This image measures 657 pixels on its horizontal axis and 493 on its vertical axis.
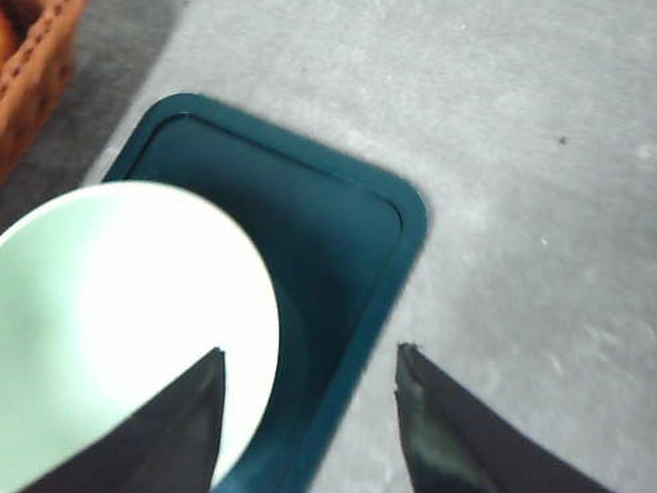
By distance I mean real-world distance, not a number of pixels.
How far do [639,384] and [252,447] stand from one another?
0.563 ft

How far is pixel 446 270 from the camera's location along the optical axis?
29.0 cm

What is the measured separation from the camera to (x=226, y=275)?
0.265 m

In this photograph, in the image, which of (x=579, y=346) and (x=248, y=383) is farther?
(x=579, y=346)

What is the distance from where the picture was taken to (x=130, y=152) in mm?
312

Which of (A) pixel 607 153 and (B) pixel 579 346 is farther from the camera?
(A) pixel 607 153

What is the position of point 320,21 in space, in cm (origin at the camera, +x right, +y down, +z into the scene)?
(-0.4, -12.6, 33.3)

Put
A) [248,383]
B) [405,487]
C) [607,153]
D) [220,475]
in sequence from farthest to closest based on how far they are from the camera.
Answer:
[607,153] > [405,487] > [248,383] > [220,475]

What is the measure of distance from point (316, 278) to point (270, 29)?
0.482ft

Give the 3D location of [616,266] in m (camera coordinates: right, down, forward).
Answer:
(0.134, 0.009, 0.286)

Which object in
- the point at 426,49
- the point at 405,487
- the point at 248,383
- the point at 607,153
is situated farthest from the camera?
the point at 426,49

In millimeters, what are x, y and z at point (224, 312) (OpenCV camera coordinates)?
(-48, 30, 275)

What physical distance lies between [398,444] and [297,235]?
10.6 centimetres

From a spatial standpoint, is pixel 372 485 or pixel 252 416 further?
pixel 372 485

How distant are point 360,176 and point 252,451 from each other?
138 millimetres

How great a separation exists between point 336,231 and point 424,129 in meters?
0.072

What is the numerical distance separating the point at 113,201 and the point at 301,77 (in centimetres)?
12.9

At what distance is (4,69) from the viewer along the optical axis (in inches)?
10.29

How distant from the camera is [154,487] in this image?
0.082 m

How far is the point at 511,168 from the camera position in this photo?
0.302 metres

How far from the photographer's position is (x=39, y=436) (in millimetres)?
253

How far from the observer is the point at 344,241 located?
0.964 ft

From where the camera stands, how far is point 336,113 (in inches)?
12.47
